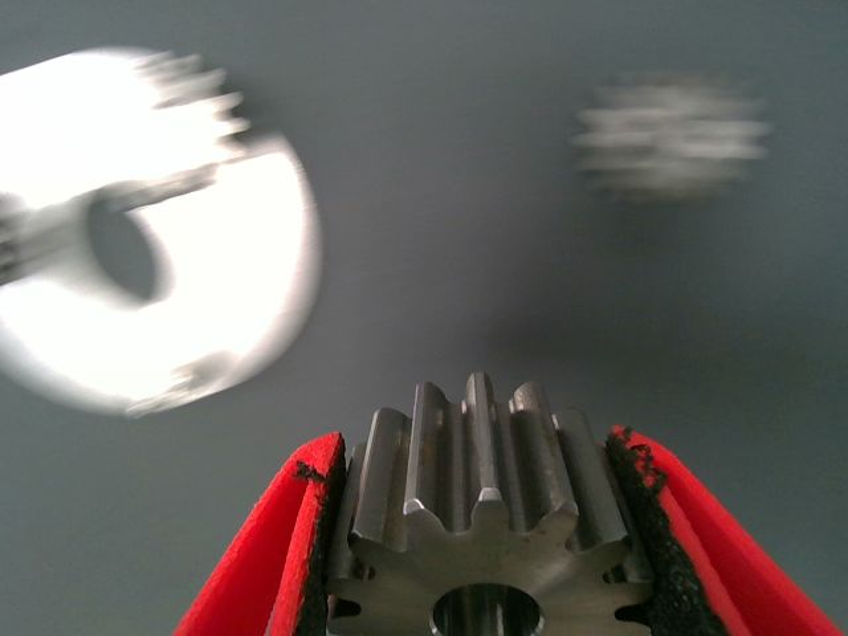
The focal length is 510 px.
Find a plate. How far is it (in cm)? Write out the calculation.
Pixel: (253, 253)
Endpoints: (160, 52), (160, 411)
Size in the image = 411 - 52 = 359 px
Actual size ~ 14.8 cm
Distance from the camera = focal length * actual size / size in the image = 510 * 14.8 / 359 = 21.0 cm
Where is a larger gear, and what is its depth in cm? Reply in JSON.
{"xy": [477, 524], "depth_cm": 6.9}
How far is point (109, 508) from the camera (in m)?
0.248
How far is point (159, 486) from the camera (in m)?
0.242
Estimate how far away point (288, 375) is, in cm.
22.1
